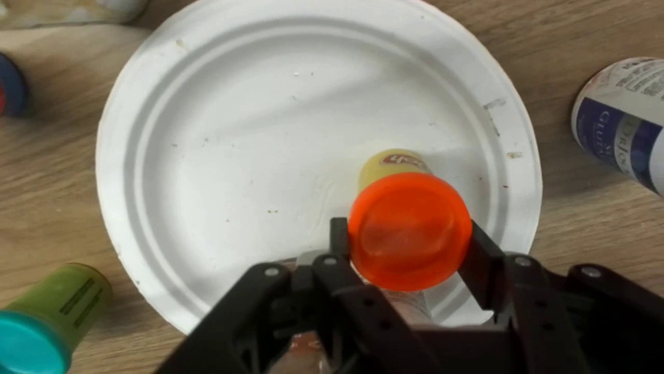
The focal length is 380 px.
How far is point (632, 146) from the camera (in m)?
0.139
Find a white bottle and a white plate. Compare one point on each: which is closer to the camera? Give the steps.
White bottle: pixel (619, 105), depth ≈ 14.7 cm
White plate: pixel (271, 89), depth ≈ 18.1 cm
Compare the depths: 14.7 < 18.1
Closer: white bottle
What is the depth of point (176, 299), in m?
0.219
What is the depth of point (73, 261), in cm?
23.5
